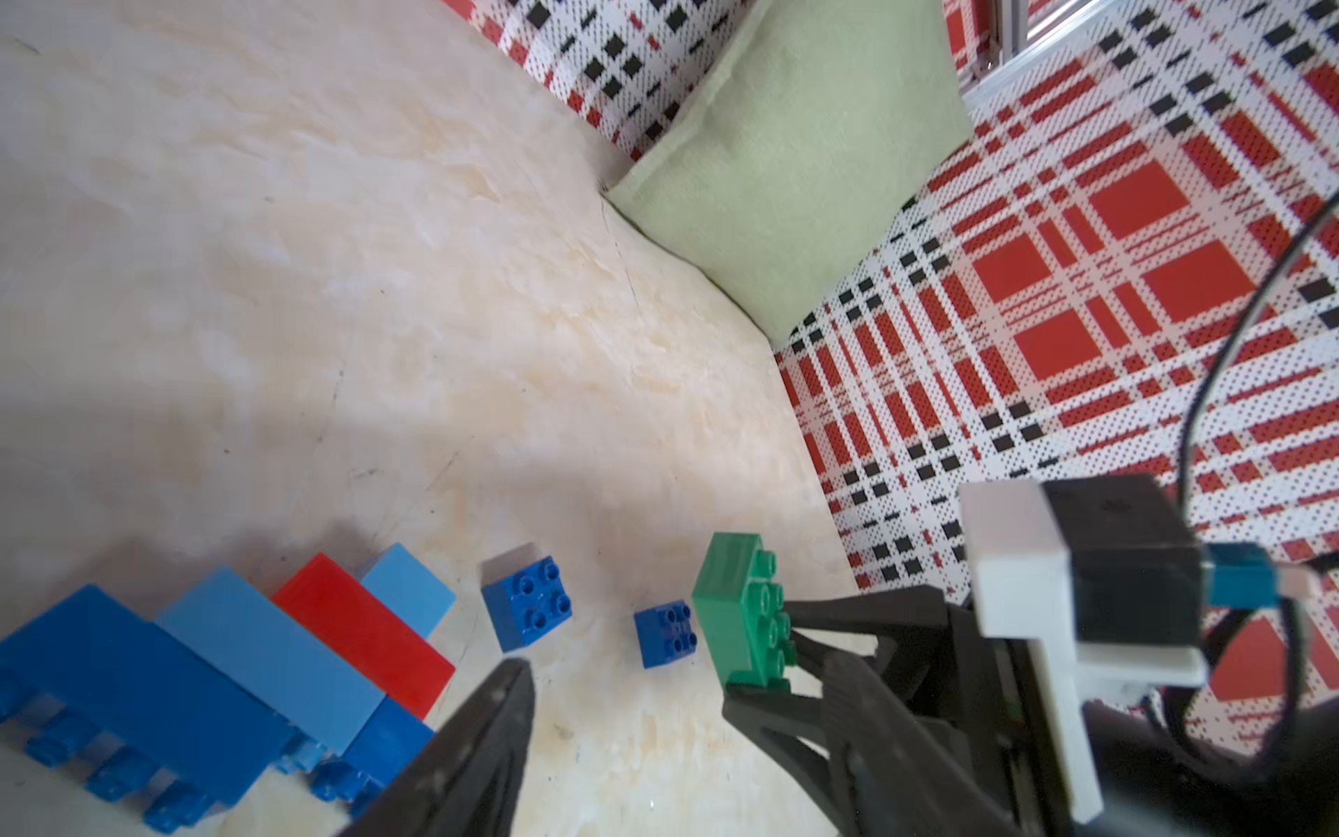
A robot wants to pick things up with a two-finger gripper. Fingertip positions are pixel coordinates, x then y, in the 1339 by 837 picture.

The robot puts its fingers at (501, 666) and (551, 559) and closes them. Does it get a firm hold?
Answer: Yes

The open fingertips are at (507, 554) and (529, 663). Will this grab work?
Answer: Yes

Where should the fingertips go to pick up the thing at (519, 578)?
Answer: [[517, 541], [526, 674]]

